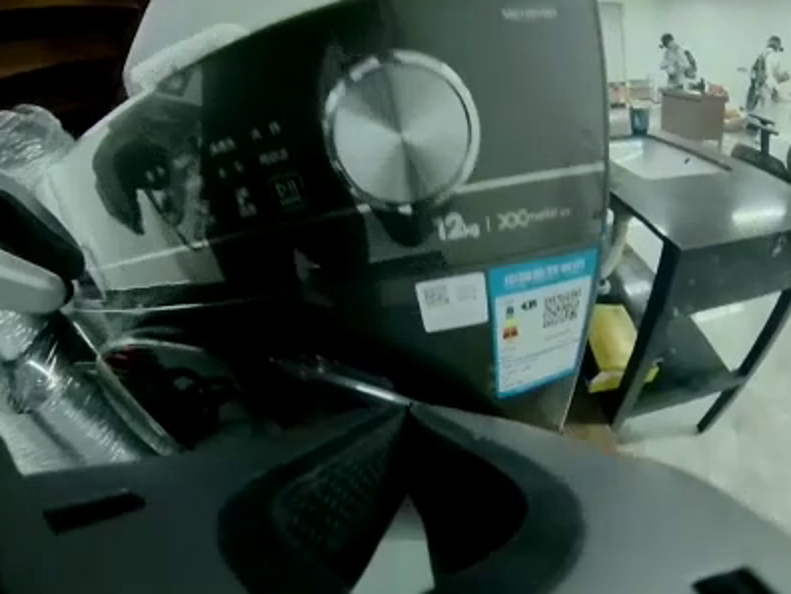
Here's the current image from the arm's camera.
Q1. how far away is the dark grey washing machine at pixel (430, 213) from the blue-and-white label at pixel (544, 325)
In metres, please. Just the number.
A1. 0.107

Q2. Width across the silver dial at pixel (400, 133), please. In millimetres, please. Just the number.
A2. 61

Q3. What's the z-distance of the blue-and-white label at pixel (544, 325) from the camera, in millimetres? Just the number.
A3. 183

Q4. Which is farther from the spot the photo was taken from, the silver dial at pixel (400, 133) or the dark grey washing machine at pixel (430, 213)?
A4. dark grey washing machine

